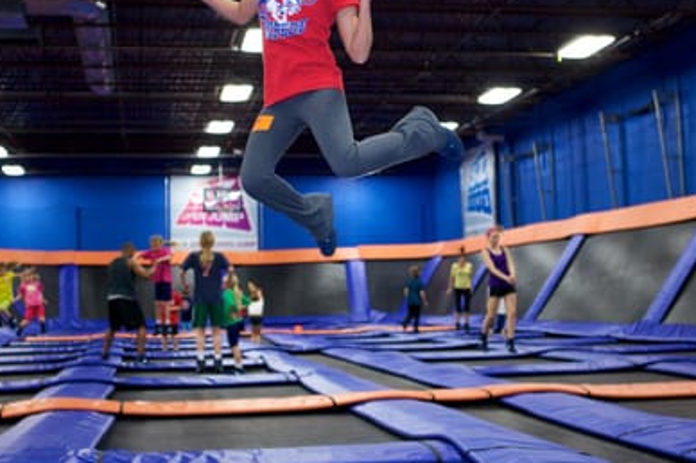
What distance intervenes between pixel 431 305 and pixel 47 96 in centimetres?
873

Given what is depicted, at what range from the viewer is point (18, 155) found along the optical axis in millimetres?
19202

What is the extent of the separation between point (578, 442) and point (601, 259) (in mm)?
8495

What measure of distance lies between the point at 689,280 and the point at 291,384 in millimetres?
5639

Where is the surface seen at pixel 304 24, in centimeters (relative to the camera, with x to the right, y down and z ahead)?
(-9, -42, 161)

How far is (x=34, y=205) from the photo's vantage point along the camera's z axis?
1988cm

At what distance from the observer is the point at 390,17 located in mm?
12595

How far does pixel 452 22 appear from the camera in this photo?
13.0m

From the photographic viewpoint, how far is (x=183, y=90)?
15623mm

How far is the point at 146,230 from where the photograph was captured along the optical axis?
20.0 meters

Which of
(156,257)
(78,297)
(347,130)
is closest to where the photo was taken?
(347,130)

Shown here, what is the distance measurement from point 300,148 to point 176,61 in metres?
6.79

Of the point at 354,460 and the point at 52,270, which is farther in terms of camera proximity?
the point at 52,270

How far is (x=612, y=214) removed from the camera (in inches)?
461

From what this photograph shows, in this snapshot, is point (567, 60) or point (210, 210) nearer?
point (567, 60)

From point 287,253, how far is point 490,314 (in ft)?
32.6

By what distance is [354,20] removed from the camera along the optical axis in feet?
5.35

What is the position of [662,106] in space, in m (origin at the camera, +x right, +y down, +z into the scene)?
(5.14, -2.05, 13.34)

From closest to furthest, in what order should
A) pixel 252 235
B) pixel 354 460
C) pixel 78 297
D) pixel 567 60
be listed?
1. pixel 354 460
2. pixel 567 60
3. pixel 78 297
4. pixel 252 235

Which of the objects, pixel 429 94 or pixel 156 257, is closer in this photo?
pixel 156 257

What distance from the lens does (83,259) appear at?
56.7 ft

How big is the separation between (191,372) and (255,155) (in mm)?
5857

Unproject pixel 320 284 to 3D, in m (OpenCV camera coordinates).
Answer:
(-0.62, 1.16, 17.55)
